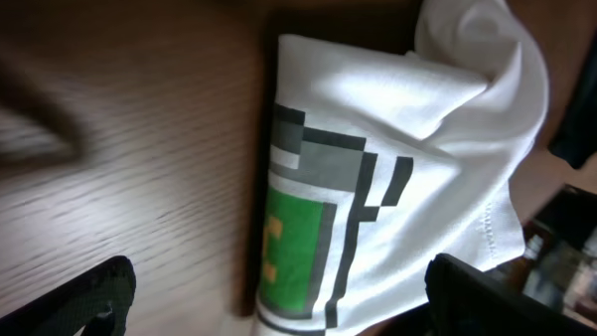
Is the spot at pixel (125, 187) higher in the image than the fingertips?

Yep.

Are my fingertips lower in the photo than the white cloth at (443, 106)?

Yep.

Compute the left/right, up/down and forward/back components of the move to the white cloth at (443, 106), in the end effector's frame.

Right: 72 millimetres / up: 30 millimetres / forward: 66 millimetres.

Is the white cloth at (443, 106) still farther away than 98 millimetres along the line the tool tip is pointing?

Nope.

